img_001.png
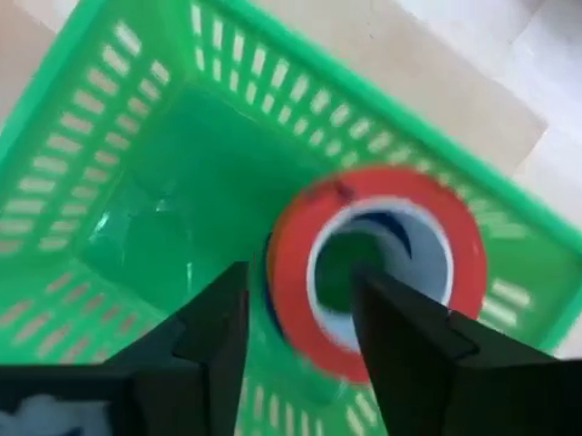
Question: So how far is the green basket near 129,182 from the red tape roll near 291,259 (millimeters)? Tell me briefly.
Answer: Close to 79 millimeters.

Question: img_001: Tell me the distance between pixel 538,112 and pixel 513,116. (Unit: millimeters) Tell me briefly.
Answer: Roughly 11 millimeters.

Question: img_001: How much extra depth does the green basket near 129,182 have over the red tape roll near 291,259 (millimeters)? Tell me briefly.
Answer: About 41 millimeters.

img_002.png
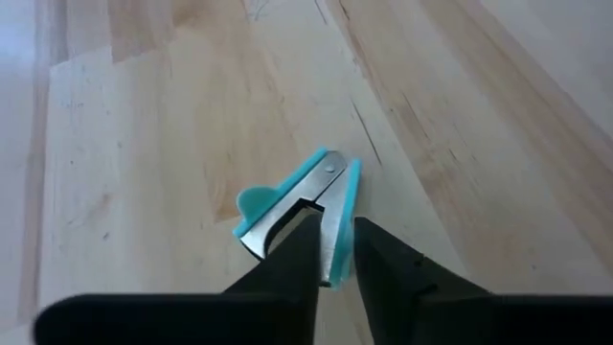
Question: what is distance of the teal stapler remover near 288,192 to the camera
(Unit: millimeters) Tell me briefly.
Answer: Around 125 millimeters.

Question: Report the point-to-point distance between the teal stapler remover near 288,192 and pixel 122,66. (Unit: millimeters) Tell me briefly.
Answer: Approximately 149 millimeters.

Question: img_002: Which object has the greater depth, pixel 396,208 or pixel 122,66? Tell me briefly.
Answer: That would be pixel 122,66.

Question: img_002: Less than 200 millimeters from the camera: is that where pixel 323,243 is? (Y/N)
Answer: Y

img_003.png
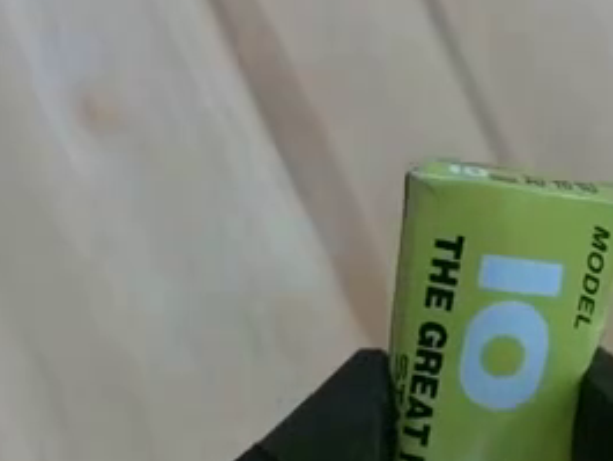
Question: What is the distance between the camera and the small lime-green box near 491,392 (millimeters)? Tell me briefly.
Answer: The small lime-green box near 491,392 sits about 91 millimeters away.

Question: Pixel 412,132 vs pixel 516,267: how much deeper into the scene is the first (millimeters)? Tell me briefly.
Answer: Approximately 77 millimeters.

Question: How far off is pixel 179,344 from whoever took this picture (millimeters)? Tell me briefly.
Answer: The camera is 173 millimeters from pixel 179,344.

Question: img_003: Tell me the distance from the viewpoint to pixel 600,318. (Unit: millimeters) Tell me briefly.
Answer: Estimated at 88 millimeters.

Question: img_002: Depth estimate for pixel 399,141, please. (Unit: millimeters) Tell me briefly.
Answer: 143 millimeters or so.

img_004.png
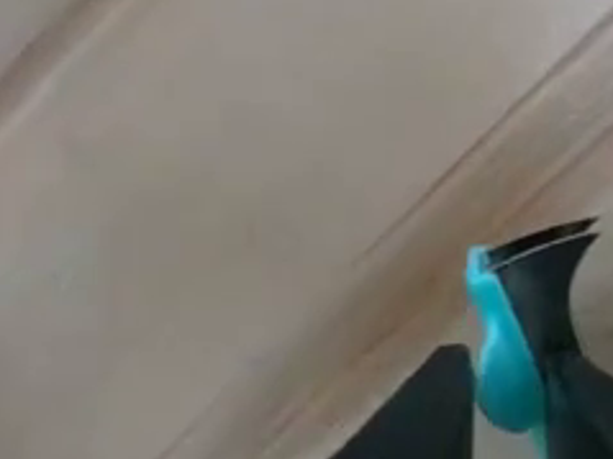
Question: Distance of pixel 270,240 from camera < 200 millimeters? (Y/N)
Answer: Y

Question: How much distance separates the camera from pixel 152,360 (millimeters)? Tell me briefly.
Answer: The camera is 138 millimeters from pixel 152,360.

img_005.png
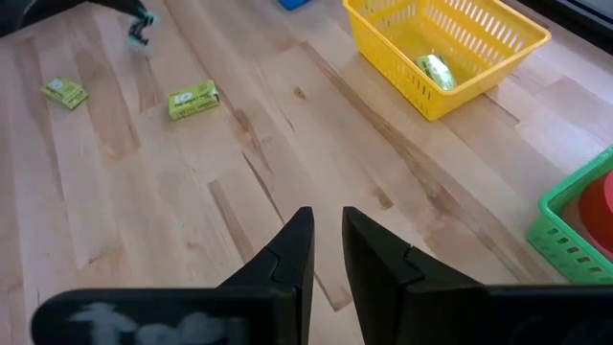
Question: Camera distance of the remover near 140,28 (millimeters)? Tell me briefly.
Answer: 397 millimeters.

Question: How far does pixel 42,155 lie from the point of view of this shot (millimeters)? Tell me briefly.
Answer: Depth: 336 millimeters.

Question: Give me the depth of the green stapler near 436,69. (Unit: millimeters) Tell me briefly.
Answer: The green stapler near 436,69 sits about 299 millimeters away.

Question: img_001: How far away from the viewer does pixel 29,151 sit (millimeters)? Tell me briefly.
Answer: About 101 millimeters.

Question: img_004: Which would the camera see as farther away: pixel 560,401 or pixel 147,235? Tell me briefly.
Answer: Pixel 147,235, by depth.

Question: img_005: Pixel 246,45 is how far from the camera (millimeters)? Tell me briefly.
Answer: It's 380 millimeters away.

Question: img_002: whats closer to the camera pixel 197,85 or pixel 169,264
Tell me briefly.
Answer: Pretty sure it's pixel 169,264.

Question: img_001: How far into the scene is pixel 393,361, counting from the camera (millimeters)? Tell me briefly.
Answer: Pixel 393,361 sits about 82 millimeters away.

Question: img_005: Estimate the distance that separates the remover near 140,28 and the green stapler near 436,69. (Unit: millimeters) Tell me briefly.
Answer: ~363 millimeters

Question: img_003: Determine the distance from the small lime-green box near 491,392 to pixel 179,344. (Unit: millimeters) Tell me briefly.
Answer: ~97 millimeters

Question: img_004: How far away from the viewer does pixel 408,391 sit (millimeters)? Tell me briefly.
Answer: Roughly 91 millimeters from the viewpoint.

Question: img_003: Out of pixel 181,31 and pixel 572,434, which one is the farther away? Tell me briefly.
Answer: It's pixel 181,31.

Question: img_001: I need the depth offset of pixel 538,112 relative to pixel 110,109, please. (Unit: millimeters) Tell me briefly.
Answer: I'd say 47 millimeters.

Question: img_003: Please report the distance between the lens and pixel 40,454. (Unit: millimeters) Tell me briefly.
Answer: Depth: 179 millimeters.

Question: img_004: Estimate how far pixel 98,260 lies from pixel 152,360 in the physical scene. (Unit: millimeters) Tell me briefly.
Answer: It's about 18 millimeters.

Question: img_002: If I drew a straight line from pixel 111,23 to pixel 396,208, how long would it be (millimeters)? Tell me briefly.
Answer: My estimate is 225 millimeters.

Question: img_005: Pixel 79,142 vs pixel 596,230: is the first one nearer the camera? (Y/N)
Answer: N

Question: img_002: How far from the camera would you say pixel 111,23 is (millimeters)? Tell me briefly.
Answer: 211 millimeters from the camera.

